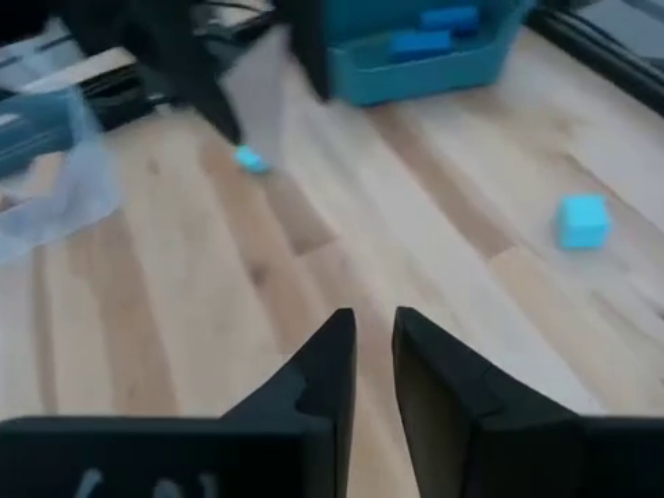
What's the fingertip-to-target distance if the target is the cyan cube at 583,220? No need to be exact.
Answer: About 29 cm
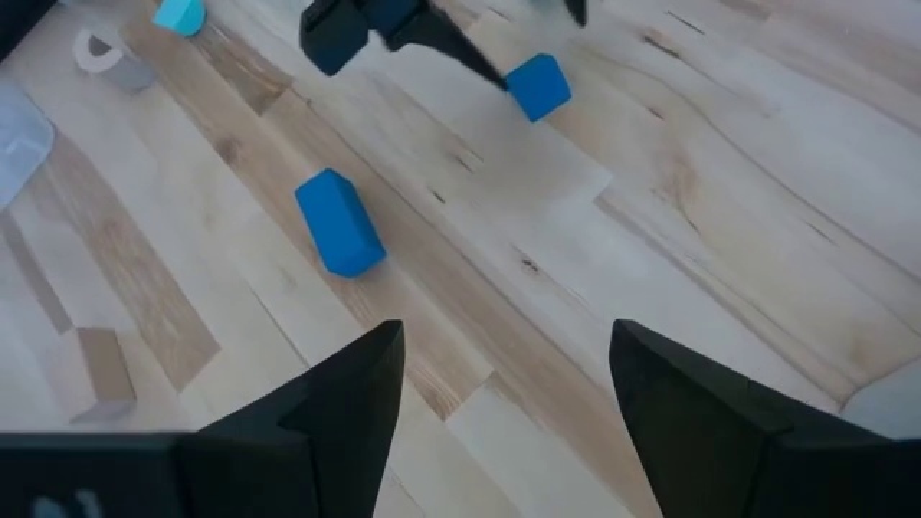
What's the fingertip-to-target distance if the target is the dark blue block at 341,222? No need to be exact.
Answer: About 20 cm
